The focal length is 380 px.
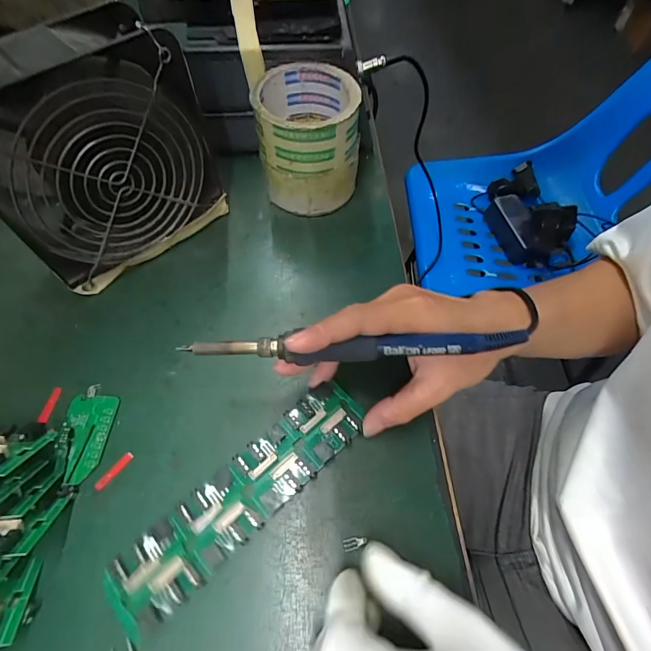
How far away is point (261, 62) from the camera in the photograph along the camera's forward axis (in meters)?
0.330

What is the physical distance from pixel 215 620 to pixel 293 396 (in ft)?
0.442

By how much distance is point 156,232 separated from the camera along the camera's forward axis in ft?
1.071

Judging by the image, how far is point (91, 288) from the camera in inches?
12.50

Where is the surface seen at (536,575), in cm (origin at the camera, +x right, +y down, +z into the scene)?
(19.5, 23.1, 34.6)

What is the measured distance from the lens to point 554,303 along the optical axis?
0.300 meters

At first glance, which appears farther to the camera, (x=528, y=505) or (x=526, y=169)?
(x=526, y=169)

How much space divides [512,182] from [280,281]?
0.703 metres

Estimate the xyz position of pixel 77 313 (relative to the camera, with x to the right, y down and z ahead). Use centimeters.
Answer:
(-20.0, -0.9, 31.3)

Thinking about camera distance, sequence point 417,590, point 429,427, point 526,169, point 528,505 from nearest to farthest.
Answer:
1. point 417,590
2. point 429,427
3. point 528,505
4. point 526,169

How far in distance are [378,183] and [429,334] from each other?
0.219m

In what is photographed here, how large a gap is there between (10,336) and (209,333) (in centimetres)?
15.8

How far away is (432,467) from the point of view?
25.4 cm

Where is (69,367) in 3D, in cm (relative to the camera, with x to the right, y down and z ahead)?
(-19.0, 3.1, 28.8)

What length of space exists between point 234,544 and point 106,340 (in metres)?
0.182

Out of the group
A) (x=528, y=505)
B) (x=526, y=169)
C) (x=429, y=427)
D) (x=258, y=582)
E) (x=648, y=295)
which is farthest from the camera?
(x=526, y=169)

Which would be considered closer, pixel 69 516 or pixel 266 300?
pixel 69 516

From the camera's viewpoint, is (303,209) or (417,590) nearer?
(417,590)

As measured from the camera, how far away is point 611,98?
696mm

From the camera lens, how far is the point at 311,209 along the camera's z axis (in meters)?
0.360

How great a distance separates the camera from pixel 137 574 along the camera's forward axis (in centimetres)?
21.8

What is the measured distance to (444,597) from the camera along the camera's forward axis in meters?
0.180

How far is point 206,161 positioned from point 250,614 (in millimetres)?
326
